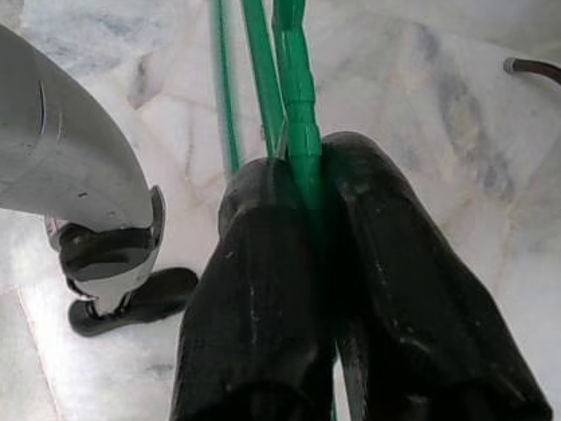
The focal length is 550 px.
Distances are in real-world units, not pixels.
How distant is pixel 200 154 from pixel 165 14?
29.8cm

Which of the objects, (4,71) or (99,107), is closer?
(4,71)

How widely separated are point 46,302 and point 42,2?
0.573 meters

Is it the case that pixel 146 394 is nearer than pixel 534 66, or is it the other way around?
pixel 146 394

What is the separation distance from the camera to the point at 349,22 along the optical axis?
1036mm

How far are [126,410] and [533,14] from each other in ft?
3.294

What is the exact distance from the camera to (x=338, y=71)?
986mm

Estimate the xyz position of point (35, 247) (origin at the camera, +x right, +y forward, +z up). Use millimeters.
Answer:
(-376, 814, -56)

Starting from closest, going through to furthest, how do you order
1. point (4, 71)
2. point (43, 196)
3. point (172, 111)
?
point (4, 71)
point (43, 196)
point (172, 111)

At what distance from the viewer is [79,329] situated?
747mm

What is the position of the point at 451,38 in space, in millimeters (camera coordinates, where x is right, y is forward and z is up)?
(317, 1027, 320)

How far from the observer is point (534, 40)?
1.029m

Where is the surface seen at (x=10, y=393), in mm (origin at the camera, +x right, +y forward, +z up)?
(-376, 730, -254)

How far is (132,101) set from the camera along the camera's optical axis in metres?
0.914

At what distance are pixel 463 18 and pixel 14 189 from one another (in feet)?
3.166

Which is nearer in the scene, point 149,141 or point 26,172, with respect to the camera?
point 26,172

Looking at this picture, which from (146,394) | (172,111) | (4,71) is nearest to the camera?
(4,71)

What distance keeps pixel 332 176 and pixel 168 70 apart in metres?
0.917

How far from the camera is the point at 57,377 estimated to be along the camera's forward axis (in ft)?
2.429

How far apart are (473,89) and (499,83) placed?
0.052 meters

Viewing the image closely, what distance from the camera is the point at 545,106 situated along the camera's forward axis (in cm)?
97.1

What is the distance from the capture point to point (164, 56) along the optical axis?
3.126 feet

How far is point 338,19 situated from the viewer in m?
1.038
